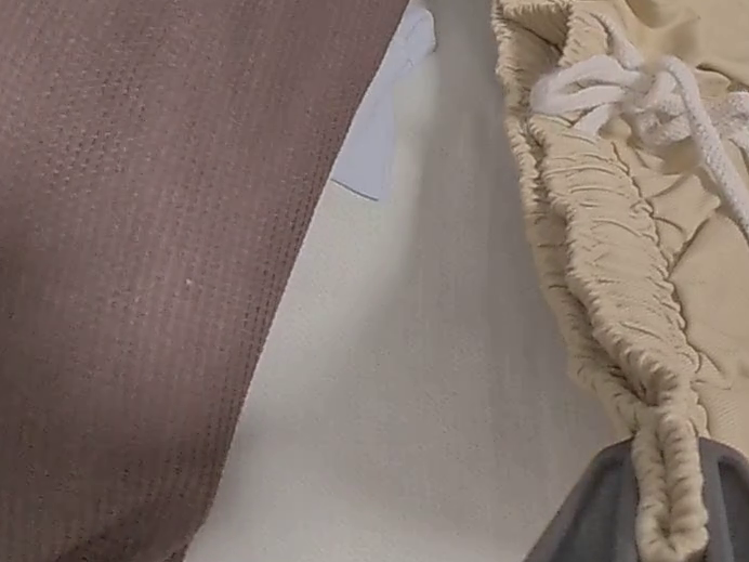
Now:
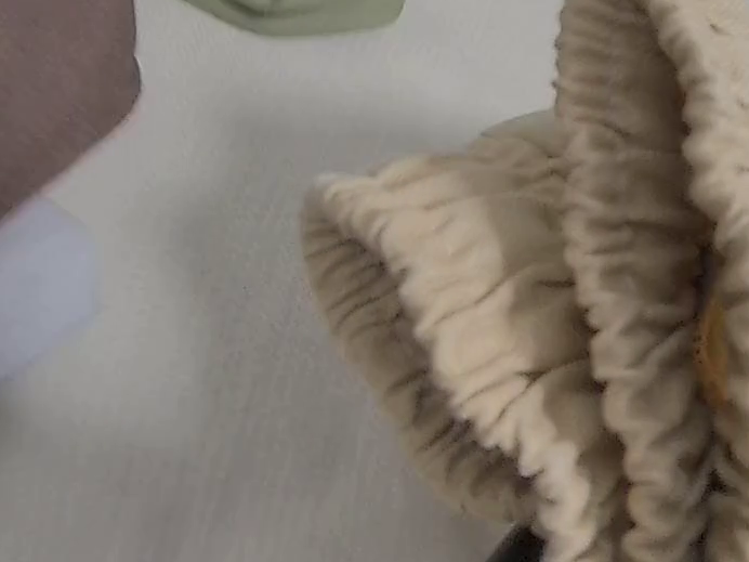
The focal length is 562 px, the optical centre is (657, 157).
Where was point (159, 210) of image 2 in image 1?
[443, 16]
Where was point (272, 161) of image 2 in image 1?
out of view
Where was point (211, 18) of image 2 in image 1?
out of view
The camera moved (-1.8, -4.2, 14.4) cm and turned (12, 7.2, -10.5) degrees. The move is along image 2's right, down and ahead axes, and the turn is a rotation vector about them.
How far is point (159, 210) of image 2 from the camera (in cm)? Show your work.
Same point in image 1: (443, 16)
Lens distortion: too large to triangulate
Depth by eye: about 8.6 cm
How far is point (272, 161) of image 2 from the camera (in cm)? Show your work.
Same point in image 1: out of view, so can't triangulate
Depth by eye: about 11.1 cm
